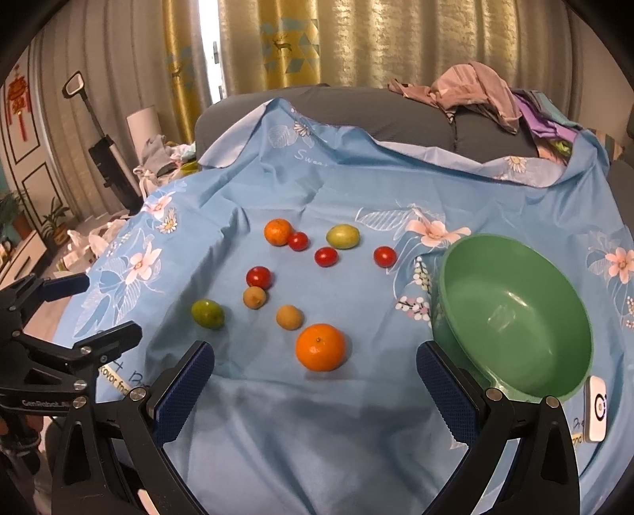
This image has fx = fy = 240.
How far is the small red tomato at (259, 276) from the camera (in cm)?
29.8
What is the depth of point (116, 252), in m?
0.37
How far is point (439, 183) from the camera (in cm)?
47.1
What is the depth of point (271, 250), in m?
0.35
